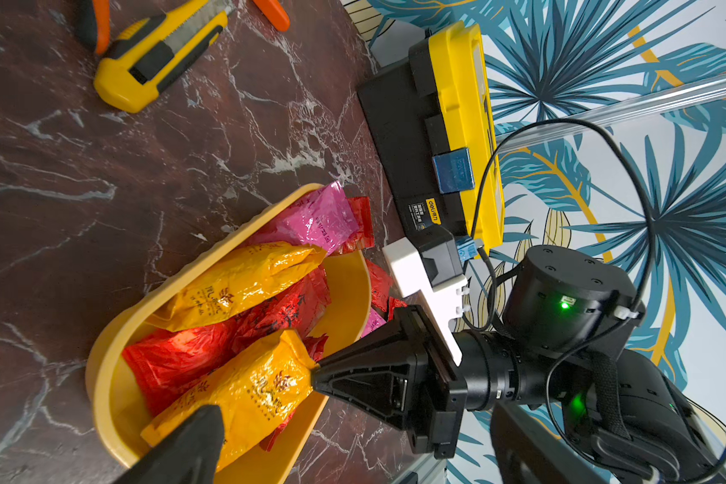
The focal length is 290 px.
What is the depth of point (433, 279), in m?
0.185
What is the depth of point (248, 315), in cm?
23.1
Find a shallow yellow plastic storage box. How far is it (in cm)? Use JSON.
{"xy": [248, 482], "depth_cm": 21.0}
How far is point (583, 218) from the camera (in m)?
0.676
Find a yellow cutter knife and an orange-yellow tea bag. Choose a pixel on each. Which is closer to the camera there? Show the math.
Yellow cutter knife: pixel (163, 43), depth ≈ 20.8 cm
Orange-yellow tea bag: pixel (259, 385), depth ≈ 18.8 cm
Depths: 18.8 < 20.8
Answer: orange-yellow tea bag
